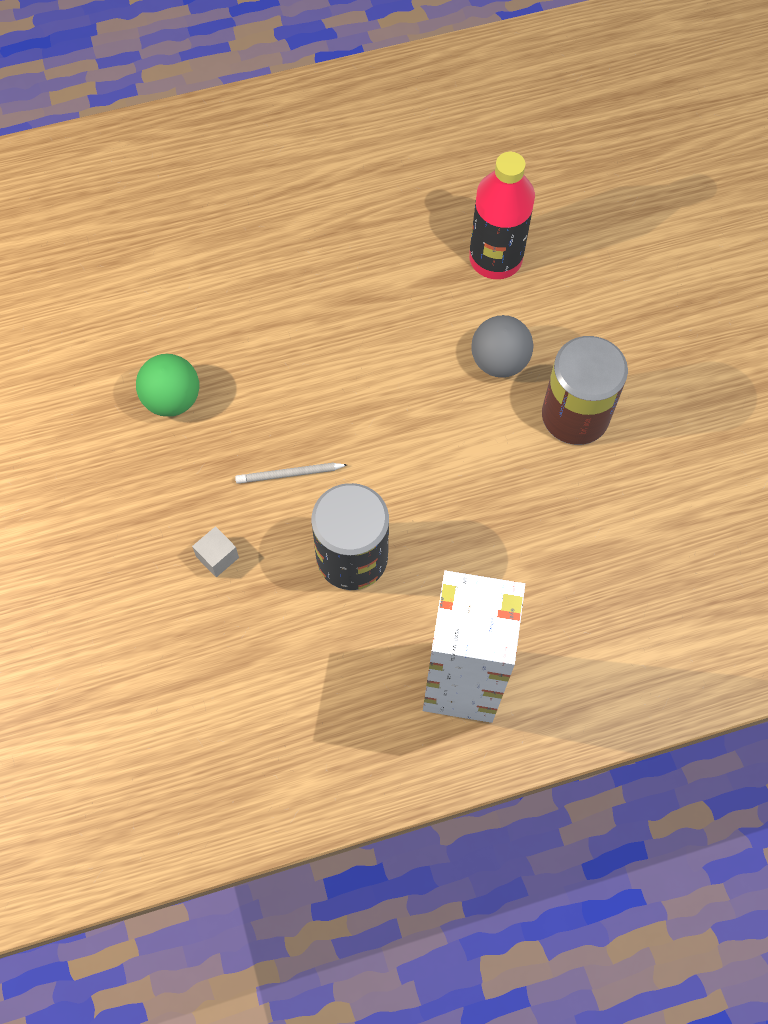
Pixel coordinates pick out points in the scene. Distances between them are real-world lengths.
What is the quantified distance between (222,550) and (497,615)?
0.34 meters

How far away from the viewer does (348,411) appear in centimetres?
134.5

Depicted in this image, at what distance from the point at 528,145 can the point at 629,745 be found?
724mm

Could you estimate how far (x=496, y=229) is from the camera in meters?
1.32

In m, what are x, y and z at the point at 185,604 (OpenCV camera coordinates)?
(-0.202, 0.094, 1.259)

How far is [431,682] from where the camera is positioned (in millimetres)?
1115

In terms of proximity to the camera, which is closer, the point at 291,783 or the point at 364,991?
the point at 291,783

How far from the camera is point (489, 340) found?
4.299ft

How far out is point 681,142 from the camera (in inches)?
58.56

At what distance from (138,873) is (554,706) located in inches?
16.84

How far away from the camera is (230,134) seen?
1.49 metres

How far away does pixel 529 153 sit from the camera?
4.855 feet

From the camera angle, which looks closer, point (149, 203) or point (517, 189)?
point (517, 189)

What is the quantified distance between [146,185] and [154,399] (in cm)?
31.7

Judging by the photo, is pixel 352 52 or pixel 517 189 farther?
pixel 352 52

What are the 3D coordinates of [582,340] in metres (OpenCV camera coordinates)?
(0.201, -0.173, 1.255)

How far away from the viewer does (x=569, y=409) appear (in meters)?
1.26

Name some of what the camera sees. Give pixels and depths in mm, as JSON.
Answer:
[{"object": "block", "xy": [215, 551], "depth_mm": 1248}, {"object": "bottle", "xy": [502, 219], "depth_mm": 1307}]
